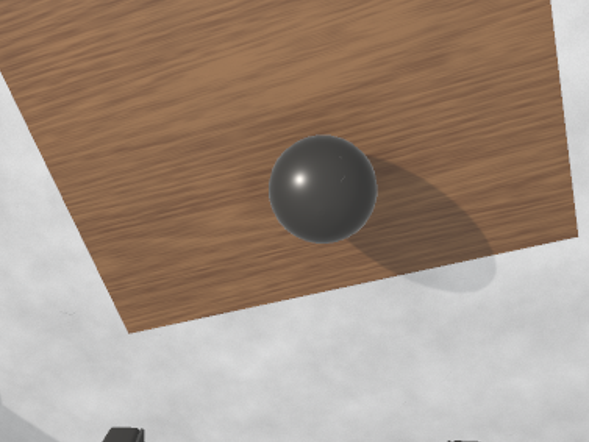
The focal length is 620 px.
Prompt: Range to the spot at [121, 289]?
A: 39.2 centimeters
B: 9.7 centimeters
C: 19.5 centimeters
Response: A

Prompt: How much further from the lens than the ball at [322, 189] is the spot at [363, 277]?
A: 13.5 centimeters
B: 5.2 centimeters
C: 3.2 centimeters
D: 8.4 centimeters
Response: D

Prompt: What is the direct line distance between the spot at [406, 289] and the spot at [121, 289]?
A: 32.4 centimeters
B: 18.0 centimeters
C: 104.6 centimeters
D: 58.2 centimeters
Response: B

